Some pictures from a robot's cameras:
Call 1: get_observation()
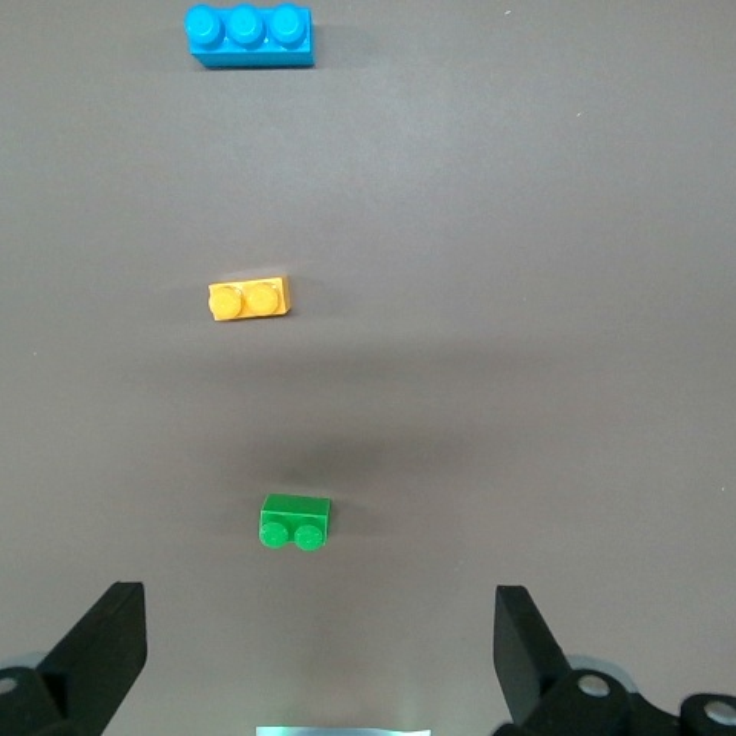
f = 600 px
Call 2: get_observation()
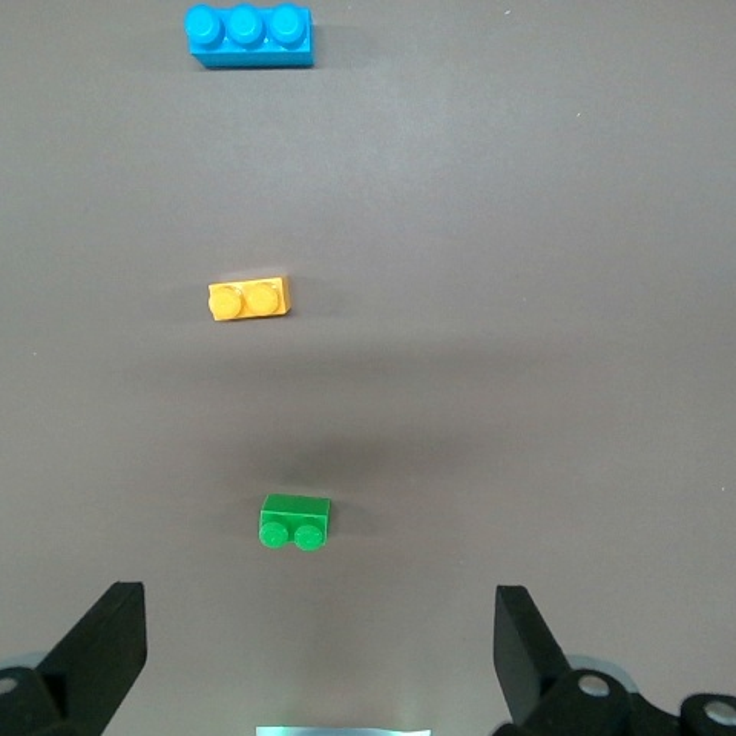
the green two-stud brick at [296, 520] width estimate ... 0.064 meters.
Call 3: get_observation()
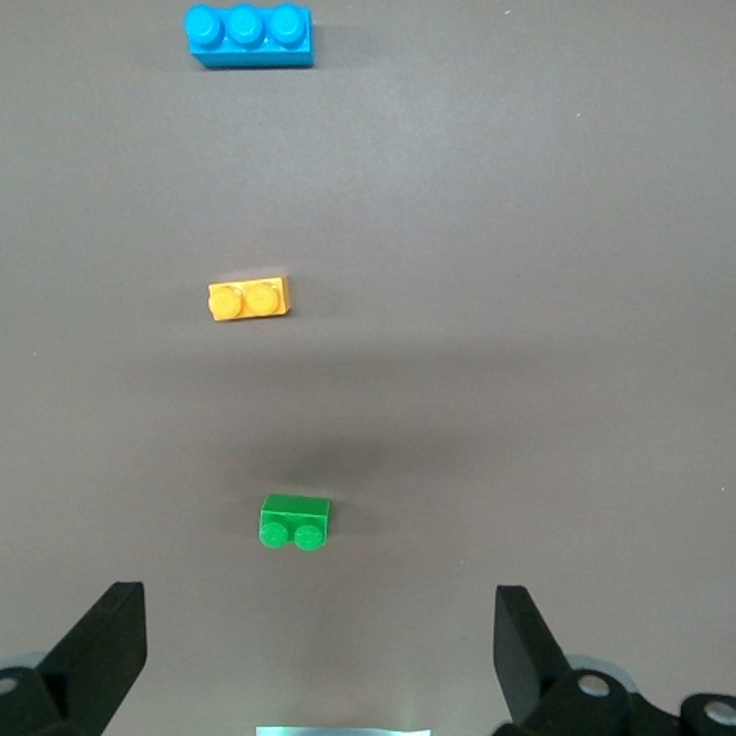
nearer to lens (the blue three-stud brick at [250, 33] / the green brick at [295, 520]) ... The blue three-stud brick.
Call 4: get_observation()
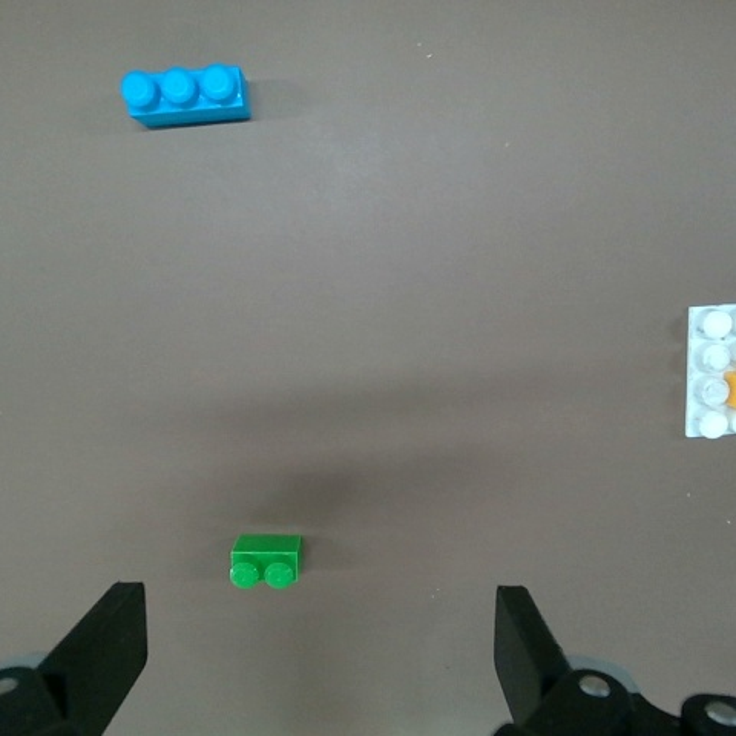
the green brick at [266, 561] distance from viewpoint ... 0.552 meters.
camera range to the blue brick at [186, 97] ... 0.464 meters.
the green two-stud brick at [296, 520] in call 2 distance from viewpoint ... 0.553 meters.
